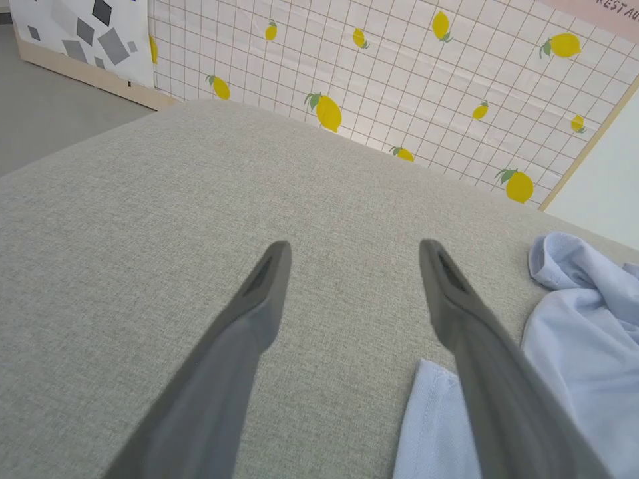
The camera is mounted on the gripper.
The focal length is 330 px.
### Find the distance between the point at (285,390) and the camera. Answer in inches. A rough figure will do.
The z-distance from the camera to the point at (285,390) is 7 inches.

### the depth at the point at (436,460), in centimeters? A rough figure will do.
The point at (436,460) sits 16 centimeters from the camera.

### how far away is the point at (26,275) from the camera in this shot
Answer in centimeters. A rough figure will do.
From the viewpoint of this photo, the point at (26,275) is 19 centimeters away.

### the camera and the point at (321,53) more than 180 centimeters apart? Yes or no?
No.

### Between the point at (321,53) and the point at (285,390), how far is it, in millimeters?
Measured point to point, the point at (285,390) and the point at (321,53) are 862 millimeters apart.

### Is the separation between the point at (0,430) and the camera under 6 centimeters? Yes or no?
No.

